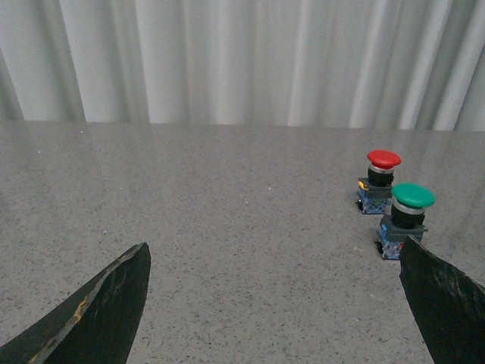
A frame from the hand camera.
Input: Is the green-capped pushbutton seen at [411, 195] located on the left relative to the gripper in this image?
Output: Nope
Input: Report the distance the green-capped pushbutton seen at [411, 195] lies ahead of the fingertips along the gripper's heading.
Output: 16.1 cm
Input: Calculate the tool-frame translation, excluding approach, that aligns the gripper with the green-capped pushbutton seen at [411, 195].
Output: Right 15.0 cm, down 7.8 cm
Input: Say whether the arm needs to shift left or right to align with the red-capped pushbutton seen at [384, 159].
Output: Right
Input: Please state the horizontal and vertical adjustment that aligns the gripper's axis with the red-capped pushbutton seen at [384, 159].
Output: Right 15.8 cm, down 8.0 cm
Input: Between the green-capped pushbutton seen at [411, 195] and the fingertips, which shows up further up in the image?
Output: The green-capped pushbutton seen at [411, 195]
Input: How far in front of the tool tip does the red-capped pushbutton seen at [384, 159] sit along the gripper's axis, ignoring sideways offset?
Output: 24.3 cm
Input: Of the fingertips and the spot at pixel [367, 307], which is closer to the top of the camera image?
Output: The fingertips
